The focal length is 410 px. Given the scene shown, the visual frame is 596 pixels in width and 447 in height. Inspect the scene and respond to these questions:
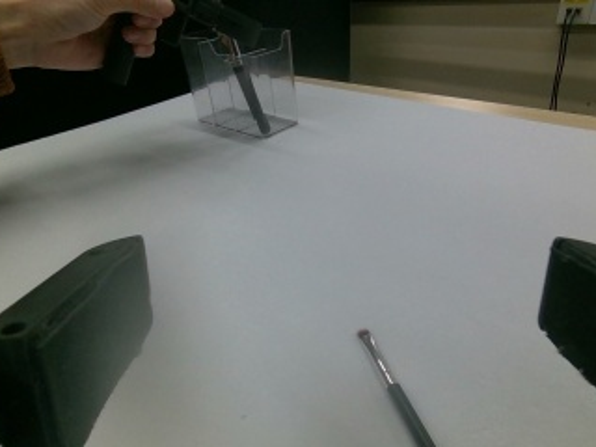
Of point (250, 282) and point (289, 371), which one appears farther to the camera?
point (250, 282)

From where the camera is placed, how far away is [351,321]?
0.690 ft

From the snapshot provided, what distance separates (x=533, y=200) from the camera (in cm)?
28.5

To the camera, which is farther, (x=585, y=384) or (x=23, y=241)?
(x=23, y=241)

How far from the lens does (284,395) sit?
0.18 meters

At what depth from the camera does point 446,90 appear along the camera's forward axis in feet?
5.03

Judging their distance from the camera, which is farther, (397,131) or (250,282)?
(397,131)

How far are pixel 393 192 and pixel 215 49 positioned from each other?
0.826 feet

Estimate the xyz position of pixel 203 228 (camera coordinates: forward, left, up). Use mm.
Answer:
(303, 70, -3)

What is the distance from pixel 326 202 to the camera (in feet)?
1.03

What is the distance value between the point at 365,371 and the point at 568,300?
0.12 metres

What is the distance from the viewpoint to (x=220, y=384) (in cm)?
18.8

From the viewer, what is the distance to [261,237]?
284mm

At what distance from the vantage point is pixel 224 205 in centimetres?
32.8

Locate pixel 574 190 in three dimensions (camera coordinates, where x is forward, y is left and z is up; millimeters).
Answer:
(288, -202, 24)

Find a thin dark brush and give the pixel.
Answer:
[392, 382]

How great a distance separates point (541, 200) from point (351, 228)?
0.14 meters

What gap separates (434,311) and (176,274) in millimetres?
158
